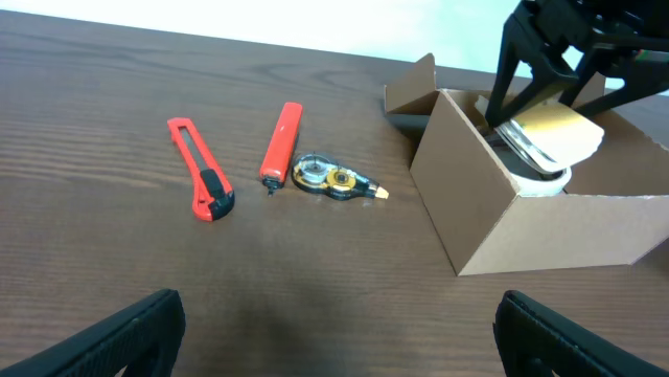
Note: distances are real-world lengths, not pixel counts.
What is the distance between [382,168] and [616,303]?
0.243 metres

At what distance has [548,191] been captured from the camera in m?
0.272

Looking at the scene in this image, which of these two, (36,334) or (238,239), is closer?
(36,334)

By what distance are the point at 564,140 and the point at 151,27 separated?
0.591 meters

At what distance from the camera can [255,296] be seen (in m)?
0.243

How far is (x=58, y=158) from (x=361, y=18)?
0.462 meters

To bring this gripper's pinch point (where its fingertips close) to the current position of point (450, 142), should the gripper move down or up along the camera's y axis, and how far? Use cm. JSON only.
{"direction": "up", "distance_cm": 7.4}

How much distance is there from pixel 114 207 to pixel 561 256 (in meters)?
0.379

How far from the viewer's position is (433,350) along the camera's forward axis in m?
0.236

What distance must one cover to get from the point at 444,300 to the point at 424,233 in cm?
6.7

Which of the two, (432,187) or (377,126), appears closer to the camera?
(432,187)

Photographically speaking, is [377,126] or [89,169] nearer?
[89,169]

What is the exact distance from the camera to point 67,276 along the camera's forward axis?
231 mm

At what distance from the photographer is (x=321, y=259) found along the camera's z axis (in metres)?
0.275

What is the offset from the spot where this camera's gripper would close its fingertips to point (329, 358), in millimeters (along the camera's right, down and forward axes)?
(-4, 76, 125)

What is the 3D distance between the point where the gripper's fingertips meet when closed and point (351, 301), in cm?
16.5

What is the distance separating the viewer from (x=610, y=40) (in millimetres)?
195

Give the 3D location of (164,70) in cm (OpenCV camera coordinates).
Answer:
(-23.0, -15.8, 44.9)

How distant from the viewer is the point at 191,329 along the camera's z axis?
0.219 meters

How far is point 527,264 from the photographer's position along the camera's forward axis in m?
0.291

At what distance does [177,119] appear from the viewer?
0.361 m

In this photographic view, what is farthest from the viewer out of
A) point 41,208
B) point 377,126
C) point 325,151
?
point 377,126

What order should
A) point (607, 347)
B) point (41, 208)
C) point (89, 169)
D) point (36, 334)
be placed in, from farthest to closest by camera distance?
point (89, 169), point (41, 208), point (36, 334), point (607, 347)

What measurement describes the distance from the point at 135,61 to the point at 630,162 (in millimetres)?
589

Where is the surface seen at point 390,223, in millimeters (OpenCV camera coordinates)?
(49, 32, 315)

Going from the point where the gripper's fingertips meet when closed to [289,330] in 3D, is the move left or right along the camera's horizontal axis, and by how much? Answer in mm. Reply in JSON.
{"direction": "left", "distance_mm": 32}

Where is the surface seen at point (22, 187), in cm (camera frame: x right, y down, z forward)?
(-26.1, -0.1, 27.8)
